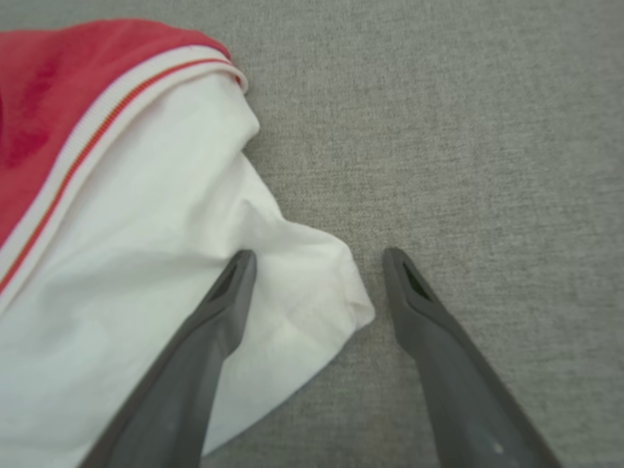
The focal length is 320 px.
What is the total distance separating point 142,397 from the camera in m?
0.061

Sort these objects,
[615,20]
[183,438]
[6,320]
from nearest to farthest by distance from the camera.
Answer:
[183,438], [6,320], [615,20]

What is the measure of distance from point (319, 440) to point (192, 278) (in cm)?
5.6

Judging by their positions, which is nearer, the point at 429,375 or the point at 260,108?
the point at 429,375

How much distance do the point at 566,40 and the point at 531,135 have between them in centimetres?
4.8

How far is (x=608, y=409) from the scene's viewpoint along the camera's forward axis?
77 mm

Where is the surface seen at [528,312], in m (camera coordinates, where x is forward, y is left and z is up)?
(0.086, -0.059, -0.021)

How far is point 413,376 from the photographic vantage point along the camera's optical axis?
0.085 metres

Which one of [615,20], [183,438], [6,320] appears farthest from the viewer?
[615,20]

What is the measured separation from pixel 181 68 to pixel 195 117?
0.067 ft

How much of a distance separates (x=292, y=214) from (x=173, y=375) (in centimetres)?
5.8

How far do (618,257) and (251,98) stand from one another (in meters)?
0.130

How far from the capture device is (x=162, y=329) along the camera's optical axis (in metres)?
0.088

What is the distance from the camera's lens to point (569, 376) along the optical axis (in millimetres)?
80

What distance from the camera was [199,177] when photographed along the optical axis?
0.302ft

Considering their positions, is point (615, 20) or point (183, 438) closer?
point (183, 438)

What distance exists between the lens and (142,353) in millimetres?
86

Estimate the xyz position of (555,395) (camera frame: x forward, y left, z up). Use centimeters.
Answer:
(7.9, -6.1, -4.1)

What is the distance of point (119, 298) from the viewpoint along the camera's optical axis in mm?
89

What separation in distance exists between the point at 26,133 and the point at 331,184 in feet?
0.342

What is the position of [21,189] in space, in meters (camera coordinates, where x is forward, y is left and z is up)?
(0.100, 0.095, 0.015)

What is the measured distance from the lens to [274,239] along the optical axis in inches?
3.78

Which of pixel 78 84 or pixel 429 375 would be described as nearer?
pixel 429 375
